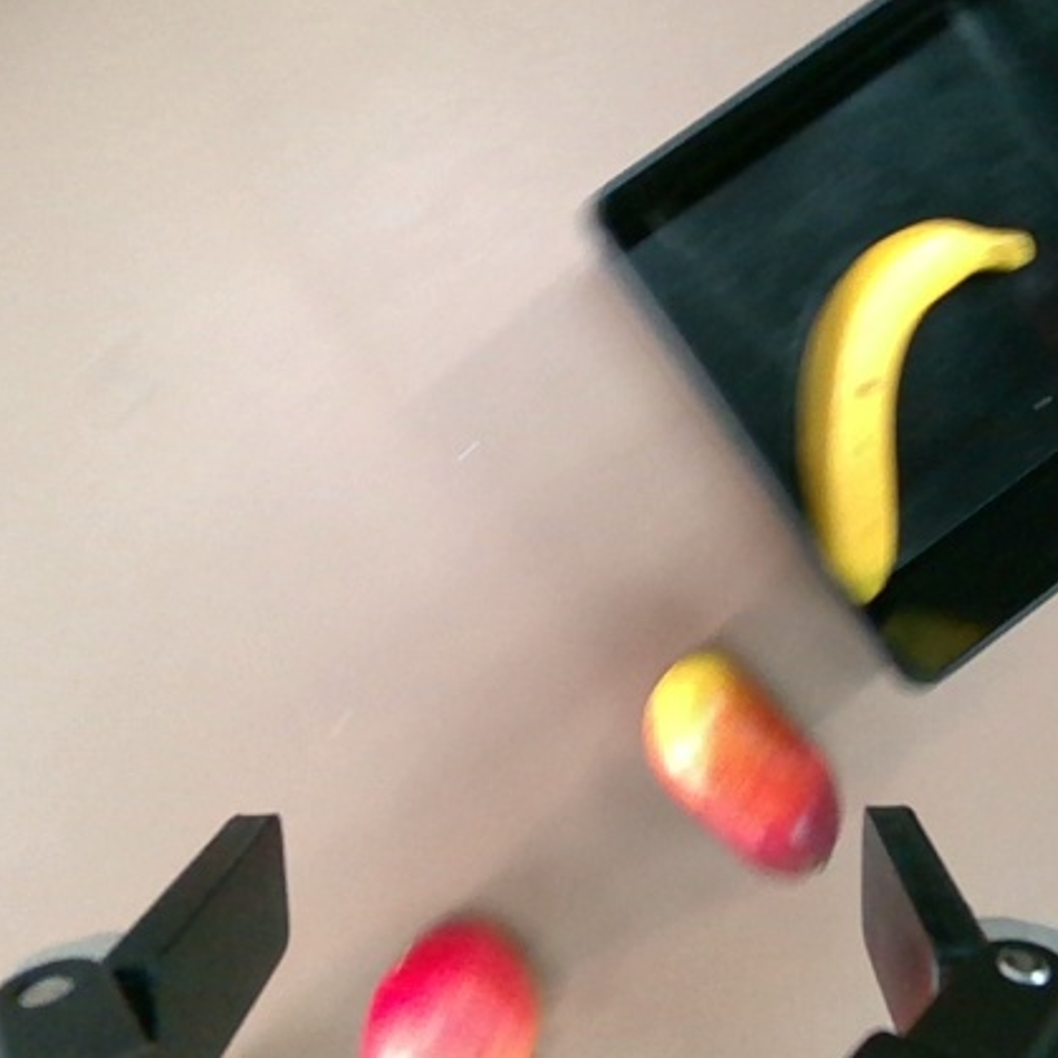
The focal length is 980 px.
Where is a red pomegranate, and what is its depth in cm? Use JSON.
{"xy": [453, 996], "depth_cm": 43.7}
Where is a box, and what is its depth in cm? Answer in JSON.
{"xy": [685, 225], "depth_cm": 47.1}
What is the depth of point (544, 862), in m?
0.491
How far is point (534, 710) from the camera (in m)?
0.483
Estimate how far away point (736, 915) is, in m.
0.509
